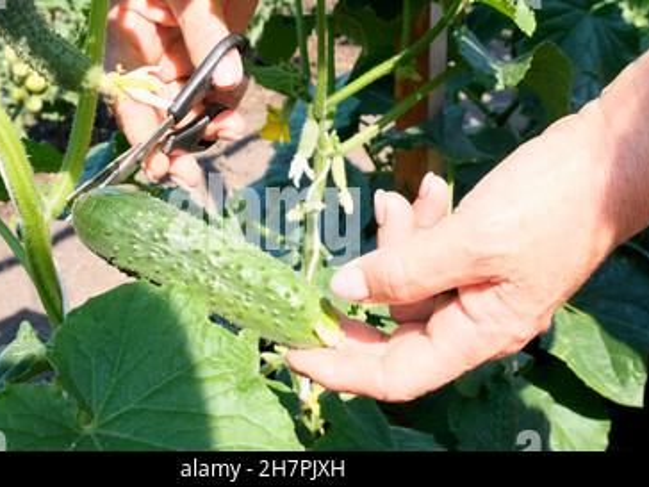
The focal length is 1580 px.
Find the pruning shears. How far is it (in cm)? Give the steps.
Position in the image: (173, 118)
Endpoints: (70, 204), (245, 40)
Span in pixels = √((245 − 70)² + (204 − 40)²) = 240 px
Actual span ≈ 11.7 cm
Distance from the camera = focal length × actual span ÷ span in pixels = 1580 × 11.7 ÷ 240 = 77.0 cm
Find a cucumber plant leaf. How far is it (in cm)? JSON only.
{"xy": [138, 382], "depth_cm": 64.4}
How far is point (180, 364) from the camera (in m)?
0.65
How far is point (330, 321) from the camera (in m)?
0.70
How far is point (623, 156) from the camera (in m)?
0.67
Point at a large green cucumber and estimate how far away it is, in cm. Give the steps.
Position in the image: (205, 264)
Endpoints: (77, 200), (337, 332)
Span in pixels = √((337 − 77)² + (332 − 200)²) = 292 px
Actual span ≈ 12.8 cm
Distance from the camera = focal length × actual span ÷ span in pixels = 1580 × 12.8 ÷ 292 = 69.3 cm
